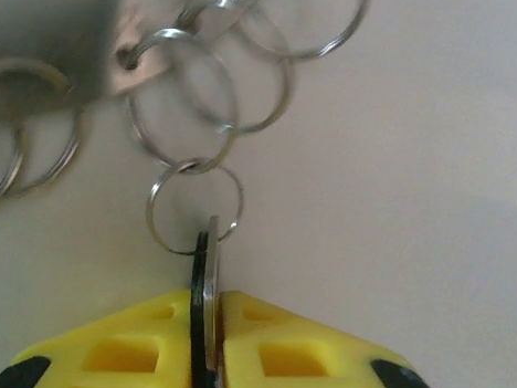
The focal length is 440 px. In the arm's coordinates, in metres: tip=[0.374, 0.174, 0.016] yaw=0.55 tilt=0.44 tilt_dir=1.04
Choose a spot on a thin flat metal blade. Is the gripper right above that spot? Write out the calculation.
Thin flat metal blade: at (199, 266)
Where the gripper would land: (206, 308)
Error right in the picture ≈ -0.005 m
Error up in the picture ≈ 0.016 m
Picture right, in the arm's axes = (cos(yaw), sin(yaw)) = (cos(0.55), sin(0.55)) = (0.853, 0.523)
Picture up, in the arm's axes = (-sin(yaw), cos(yaw)) = (-0.523, 0.853)
Move = error right × picture right + error up × picture up = -0.005 × (0.853, 0.523) + 0.016 × (-0.523, 0.853) = (-0.013, 0.011) m
New position = tip + move = (0.374, 0.174) + (-0.013, 0.011) = (0.361, 0.185) m
Length of the move = √((-0.013)² + 0.011²) = 0.017 m
Lined up (within 0.02 m)? 0.017 < 0.02, so yes
